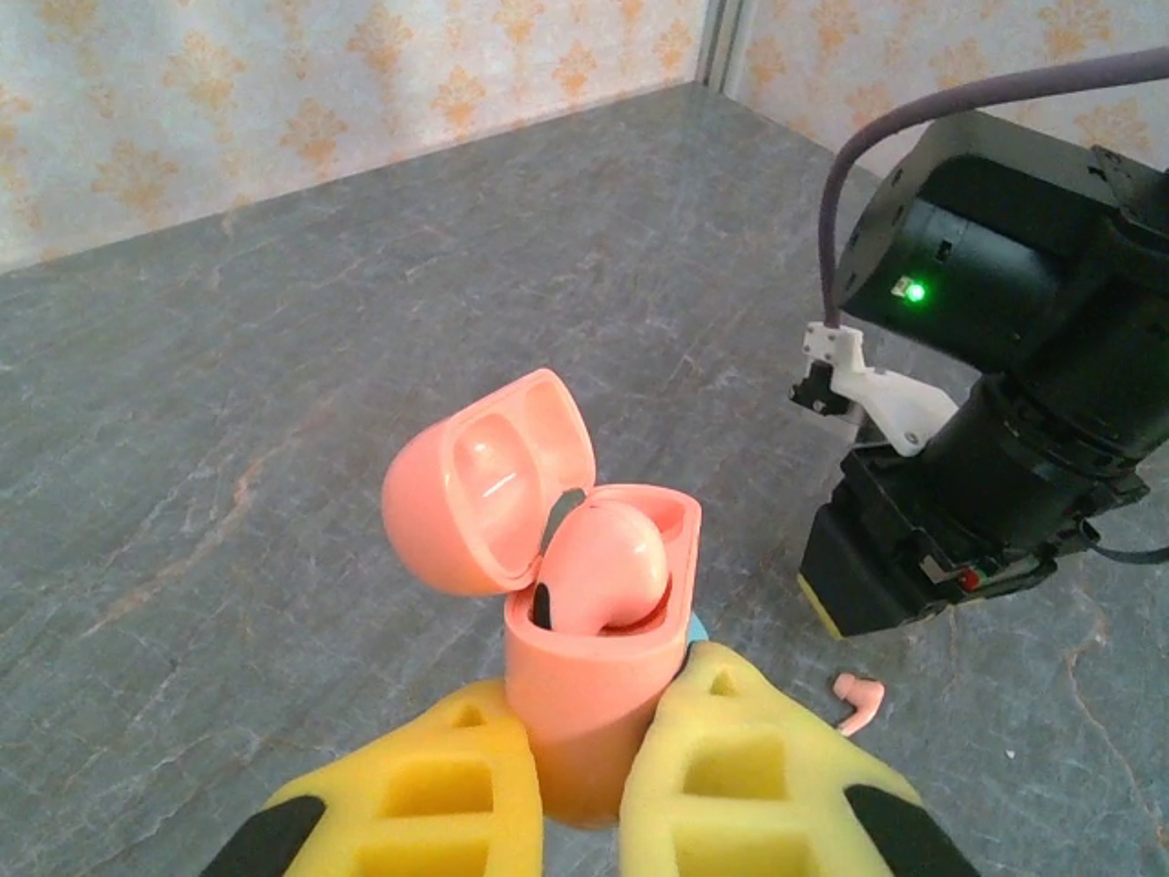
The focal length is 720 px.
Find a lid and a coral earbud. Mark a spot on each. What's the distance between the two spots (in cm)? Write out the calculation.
Lid: pixel (461, 534), depth ~ 7.5 cm
Coral earbud: pixel (603, 580), depth ~ 8.4 cm
Difference in the image plane ~ 1.7 cm
Depth difference = 8.4 - 7.5 = 0.9 cm
Total distance = sqrt(difference in the image plane**2 + depth difference**2) = sqrt(1.7**2 + 0.9**2) = 1.9 cm
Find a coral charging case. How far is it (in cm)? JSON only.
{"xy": [603, 695], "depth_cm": 7.6}
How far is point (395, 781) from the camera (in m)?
0.069
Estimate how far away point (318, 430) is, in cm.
42.9
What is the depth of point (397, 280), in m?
0.531
